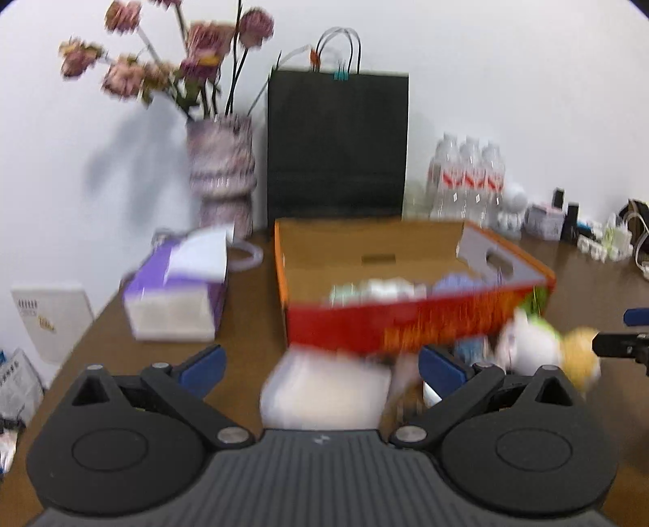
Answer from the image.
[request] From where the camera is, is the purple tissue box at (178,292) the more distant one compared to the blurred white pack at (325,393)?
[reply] Yes
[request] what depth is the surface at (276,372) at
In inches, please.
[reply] 8.5
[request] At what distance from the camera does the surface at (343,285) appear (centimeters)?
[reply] 42.2
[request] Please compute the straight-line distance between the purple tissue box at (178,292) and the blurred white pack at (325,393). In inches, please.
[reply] 7.0
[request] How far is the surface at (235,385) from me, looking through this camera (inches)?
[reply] 10.0
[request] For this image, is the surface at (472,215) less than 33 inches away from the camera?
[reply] Yes
